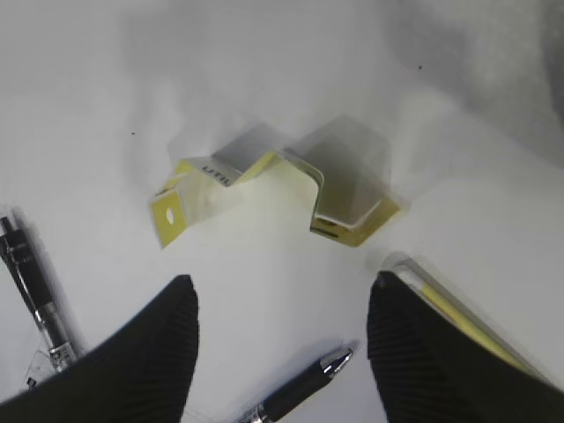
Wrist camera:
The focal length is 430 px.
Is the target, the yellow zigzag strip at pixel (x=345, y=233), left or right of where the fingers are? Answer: right
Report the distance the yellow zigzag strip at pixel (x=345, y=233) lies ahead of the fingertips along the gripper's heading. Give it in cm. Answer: 6.8
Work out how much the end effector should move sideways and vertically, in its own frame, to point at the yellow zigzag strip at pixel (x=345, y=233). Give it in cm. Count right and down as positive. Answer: 3.1, 2.2
